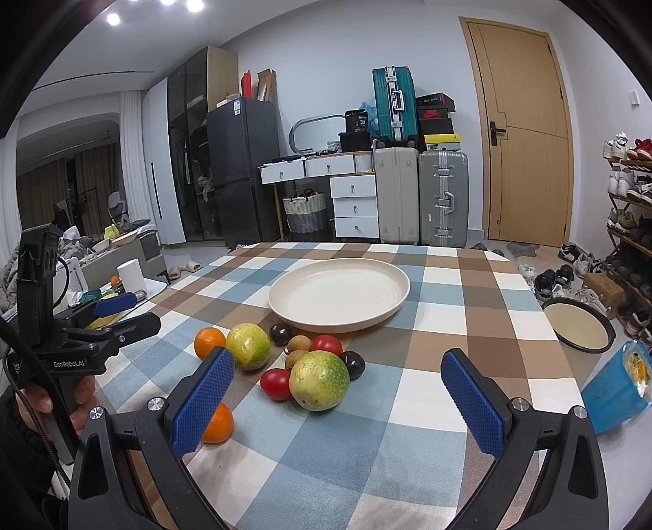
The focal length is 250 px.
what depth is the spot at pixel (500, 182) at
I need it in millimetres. 1680 mm
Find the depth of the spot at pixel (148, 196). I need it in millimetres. 2596 mm
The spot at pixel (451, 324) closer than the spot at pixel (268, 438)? no
